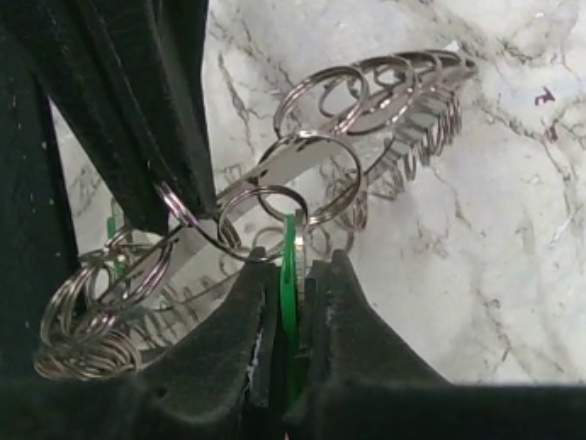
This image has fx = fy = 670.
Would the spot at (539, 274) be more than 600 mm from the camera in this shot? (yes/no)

No

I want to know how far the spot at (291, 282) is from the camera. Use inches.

4.8

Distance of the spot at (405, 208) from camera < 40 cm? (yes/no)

Yes

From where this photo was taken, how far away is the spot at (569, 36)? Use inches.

11.3

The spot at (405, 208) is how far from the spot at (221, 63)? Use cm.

10.1

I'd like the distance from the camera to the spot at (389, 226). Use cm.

27.7

